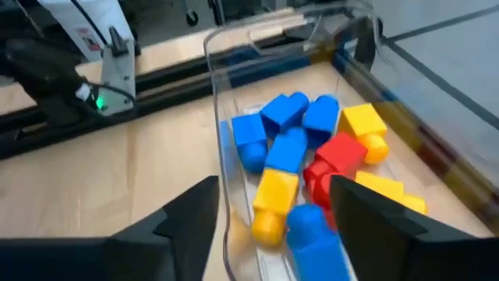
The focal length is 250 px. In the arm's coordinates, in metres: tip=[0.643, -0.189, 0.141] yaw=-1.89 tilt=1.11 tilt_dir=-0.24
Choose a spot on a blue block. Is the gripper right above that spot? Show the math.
Blue block: pixel (316, 243)
Spot straight below the gripper: (288, 272)
Offset right in the picture ≈ 0.021 m
Offset up in the picture ≈ 0.003 m
Picture right, in the arm's axes = (cos(yaw), sin(yaw)) = (cos(-1.89), sin(-1.89)) = (-0.314, -0.949)
Picture up, in the arm's axes = (-sin(yaw), cos(yaw)) = (0.949, -0.314)
Move = offset right · picture right + offset up · picture up = 0.021 · (-0.314, -0.949) + 0.003 · (0.949, -0.314) = (-0.004, -0.021) m
New position = tip + move = (0.643, -0.189) + (-0.004, -0.021) = (0.639, -0.210) m
Length of the move = √((-0.004)² + (-0.021)²) = 0.021 m
Lined up (within 0.02 m)? 0.021 ≥ 0.02, so no
